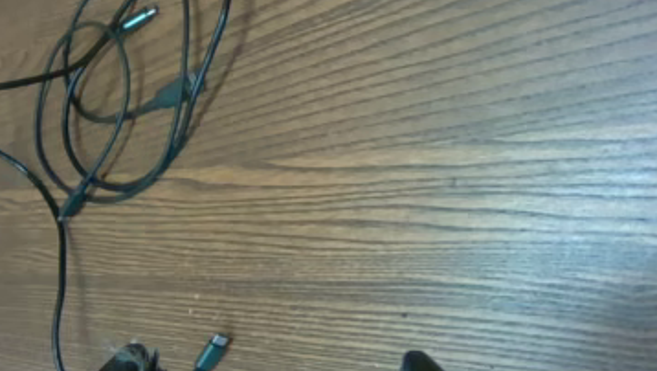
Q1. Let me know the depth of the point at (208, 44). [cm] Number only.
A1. 40.6

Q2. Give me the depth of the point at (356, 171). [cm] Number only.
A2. 34.5

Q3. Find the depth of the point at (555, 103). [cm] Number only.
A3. 29.9

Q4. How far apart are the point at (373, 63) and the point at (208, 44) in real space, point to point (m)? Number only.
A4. 0.127

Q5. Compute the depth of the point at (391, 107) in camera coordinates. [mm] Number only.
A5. 338

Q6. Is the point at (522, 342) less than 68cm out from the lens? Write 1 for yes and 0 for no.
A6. 1

